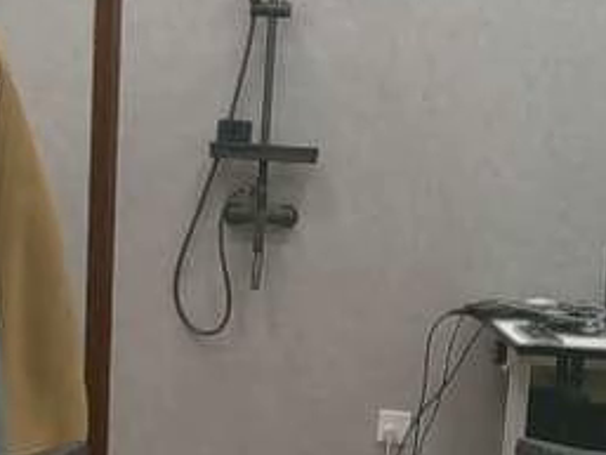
Can you tell how far the point at column 387, row 15 is from the camera (m)?
It's about 2.35m away.
Estimate how far from the lens the point at column 67, row 55 is. Answer in m.
2.33m.
Straight-line distance, the point at column 312, row 76 to the point at column 67, row 55 (m)?
roughly 0.62m
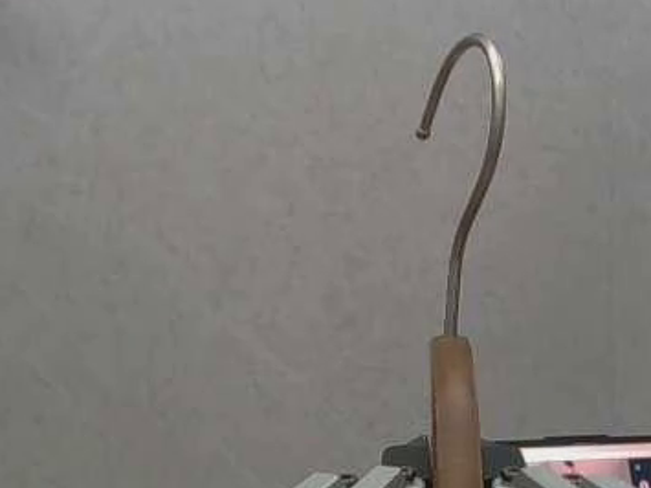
Can you tell how far the point at column 325, row 156 is from the camera (m)?
It's about 0.97m away.
Estimate how far from the lens the point at column 516, row 226 is. Answer in m.
0.96m.
Straight-line distance, the point at column 369, row 202 to the point at column 10, row 142 (m)?
roughly 0.47m
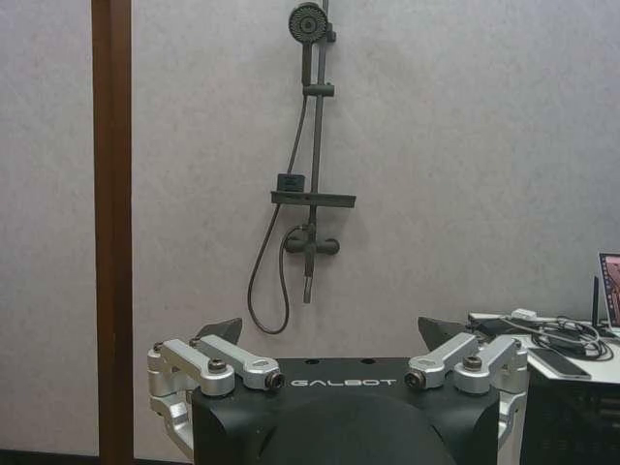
Can you tell how far the point at column 585, row 360 is from the camera (m)?
It's about 0.91m away.
Estimate how far from the lens the point at column 563, row 198 is. Answer in m.
1.27m.
Straight-line distance, the point at column 48, row 25 to the point at column 585, row 360 (m)?
roughly 1.89m
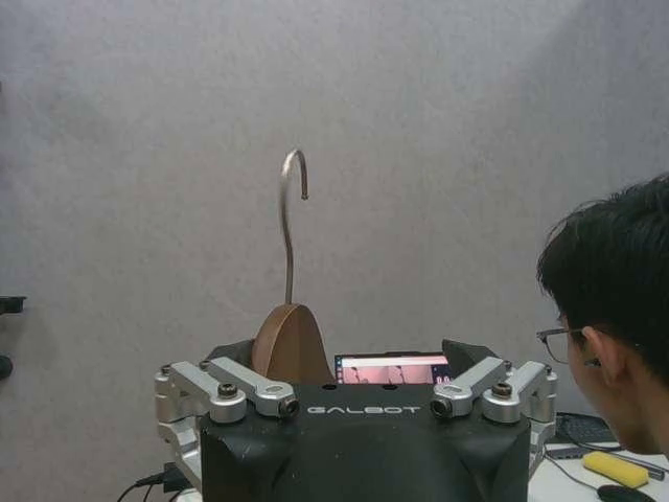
Can you tell how far the point at column 114, row 169 is from the camera (m)?
It's about 0.94m away.
Estimate how far from the lens the point at column 232, row 328 is. Answer in m.
0.97m.
Straight-line distance, the point at column 232, row 328 to the point at column 545, row 41 (m)?
roughly 1.12m
